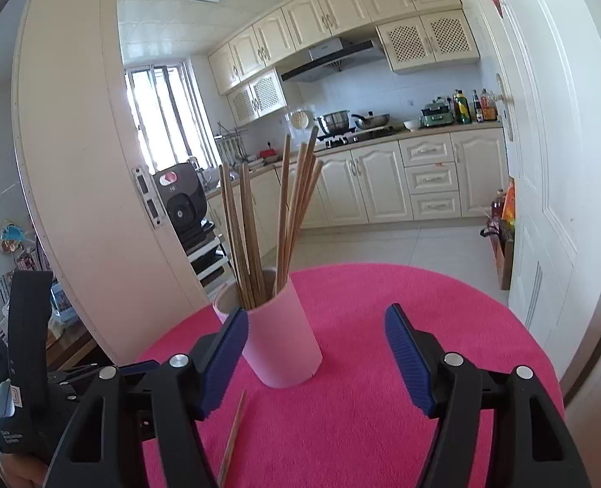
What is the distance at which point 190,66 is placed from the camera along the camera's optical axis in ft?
7.443

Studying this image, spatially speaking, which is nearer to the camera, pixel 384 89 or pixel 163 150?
pixel 384 89

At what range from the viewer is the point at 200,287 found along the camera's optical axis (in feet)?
2.011

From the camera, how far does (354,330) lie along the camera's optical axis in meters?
0.301

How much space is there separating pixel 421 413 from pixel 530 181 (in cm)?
75.2

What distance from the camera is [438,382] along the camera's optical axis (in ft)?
0.217

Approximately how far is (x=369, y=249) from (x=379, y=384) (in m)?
1.851

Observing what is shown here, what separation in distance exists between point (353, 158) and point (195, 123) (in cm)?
180.3

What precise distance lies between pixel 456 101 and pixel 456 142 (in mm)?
420

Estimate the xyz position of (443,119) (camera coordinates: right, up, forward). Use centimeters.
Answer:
(107.7, 95.9, 161.2)

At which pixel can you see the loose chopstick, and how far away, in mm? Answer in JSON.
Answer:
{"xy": [233, 438], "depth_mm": 198}

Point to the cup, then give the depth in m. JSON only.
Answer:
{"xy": [279, 341], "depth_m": 0.231}

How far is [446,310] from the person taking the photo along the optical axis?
0.268 m

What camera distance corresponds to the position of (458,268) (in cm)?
139.0

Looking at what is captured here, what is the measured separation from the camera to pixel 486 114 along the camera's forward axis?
4.530 feet

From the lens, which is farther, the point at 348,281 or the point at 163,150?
the point at 163,150

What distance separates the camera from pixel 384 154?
1899mm

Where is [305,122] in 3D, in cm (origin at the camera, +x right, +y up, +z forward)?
(4.0, 133.3, 266.9)
